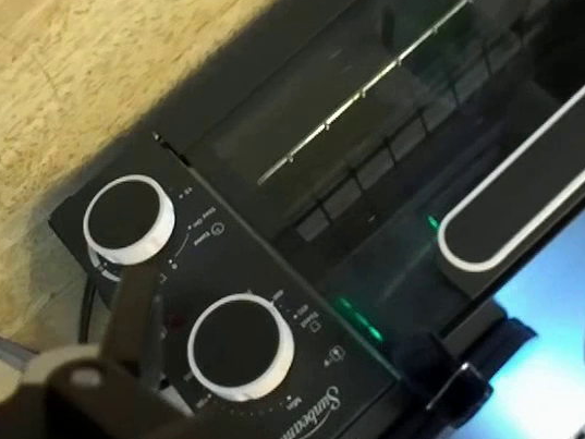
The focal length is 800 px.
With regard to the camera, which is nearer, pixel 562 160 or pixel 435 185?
pixel 562 160

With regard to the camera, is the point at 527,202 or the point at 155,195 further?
the point at 155,195

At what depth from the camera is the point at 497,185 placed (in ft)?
0.97

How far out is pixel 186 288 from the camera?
1.162ft

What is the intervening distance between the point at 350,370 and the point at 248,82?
0.16 metres

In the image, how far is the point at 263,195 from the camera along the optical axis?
0.38 m

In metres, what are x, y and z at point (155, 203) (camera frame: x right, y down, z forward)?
(-0.063, -0.007, 0.360)

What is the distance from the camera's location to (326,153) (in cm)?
38.1

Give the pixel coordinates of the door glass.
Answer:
[428,41]

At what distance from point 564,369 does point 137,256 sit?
214 mm

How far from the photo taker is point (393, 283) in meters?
0.34

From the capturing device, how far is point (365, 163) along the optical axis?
376 millimetres

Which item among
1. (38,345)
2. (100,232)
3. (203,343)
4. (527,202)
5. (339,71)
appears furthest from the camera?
(38,345)

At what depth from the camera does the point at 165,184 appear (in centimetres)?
38.5

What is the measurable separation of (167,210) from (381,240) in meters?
0.10

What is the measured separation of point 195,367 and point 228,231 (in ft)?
0.23

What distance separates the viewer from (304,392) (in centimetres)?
32.0

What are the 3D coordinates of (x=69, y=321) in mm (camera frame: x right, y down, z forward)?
(-136, 62, 479)
